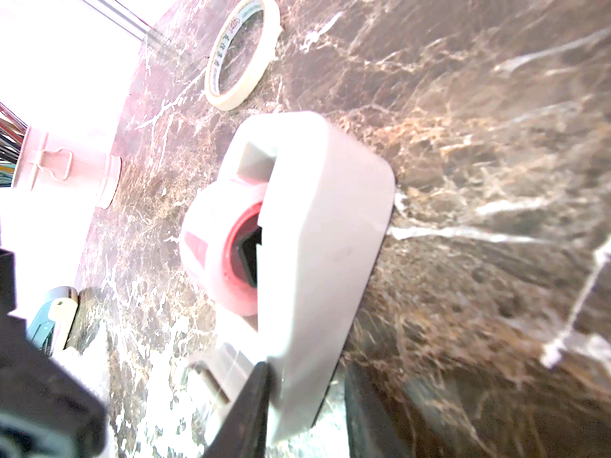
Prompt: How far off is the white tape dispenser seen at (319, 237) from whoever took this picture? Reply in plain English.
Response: Looking through the camera, the white tape dispenser seen at (319, 237) is about 81 millimetres away.

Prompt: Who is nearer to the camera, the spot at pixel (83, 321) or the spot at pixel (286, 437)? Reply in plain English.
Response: In the comparison between the spot at pixel (83, 321) and the spot at pixel (286, 437), the closer to the camera is the spot at pixel (286, 437).

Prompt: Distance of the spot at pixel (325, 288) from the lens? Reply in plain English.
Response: Looking through the camera, the spot at pixel (325, 288) is about 88 millimetres away.

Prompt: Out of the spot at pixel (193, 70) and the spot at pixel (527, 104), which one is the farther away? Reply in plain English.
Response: Comparing how far the spot at pixel (193, 70) and the spot at pixel (527, 104) are from the camera, the farther is the spot at pixel (193, 70).

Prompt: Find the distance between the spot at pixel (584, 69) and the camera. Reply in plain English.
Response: From the lens, the spot at pixel (584, 69) is about 76 millimetres away.

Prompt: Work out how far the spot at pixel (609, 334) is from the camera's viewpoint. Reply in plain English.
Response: In this image, the depth of the spot at pixel (609, 334) is roughly 63 millimetres.

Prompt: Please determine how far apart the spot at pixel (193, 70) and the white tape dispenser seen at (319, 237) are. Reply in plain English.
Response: In the real scene, the spot at pixel (193, 70) and the white tape dispenser seen at (319, 237) are separated by 311 millimetres, point to point.

